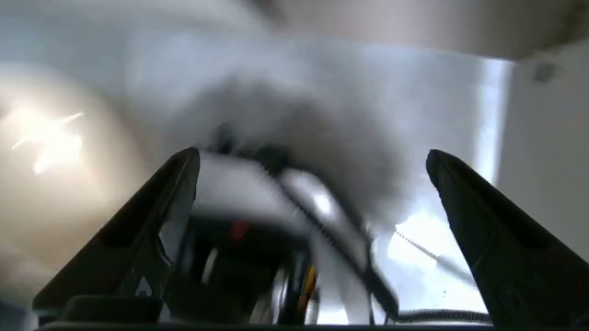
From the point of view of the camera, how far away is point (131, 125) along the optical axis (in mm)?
798

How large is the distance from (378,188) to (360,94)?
0.214 metres

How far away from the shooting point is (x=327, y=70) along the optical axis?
2.178ft

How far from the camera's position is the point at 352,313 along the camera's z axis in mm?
508

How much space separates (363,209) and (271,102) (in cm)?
33.0

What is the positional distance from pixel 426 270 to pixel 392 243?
0.319 feet

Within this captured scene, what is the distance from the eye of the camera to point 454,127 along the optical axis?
62.1 centimetres

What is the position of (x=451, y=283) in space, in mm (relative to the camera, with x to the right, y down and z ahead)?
(359, 269, 680)

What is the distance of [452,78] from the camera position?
60.9 centimetres

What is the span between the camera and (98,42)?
69.2 cm

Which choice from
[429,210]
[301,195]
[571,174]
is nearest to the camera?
[571,174]

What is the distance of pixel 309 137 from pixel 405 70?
0.250m

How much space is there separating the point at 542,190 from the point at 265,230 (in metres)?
0.401

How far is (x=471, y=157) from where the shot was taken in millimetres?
618

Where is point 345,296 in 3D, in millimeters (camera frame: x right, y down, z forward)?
(88, 222, 507)

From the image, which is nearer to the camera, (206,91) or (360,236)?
(360,236)

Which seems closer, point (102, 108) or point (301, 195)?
point (301, 195)

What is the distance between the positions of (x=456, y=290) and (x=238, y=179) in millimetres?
557

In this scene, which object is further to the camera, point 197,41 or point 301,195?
point 197,41

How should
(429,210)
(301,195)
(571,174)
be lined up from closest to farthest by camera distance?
(571,174) < (301,195) < (429,210)

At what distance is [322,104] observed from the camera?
0.682 m

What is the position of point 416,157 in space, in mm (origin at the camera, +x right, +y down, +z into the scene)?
(266, -16, 650)

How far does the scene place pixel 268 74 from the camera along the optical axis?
2.277ft
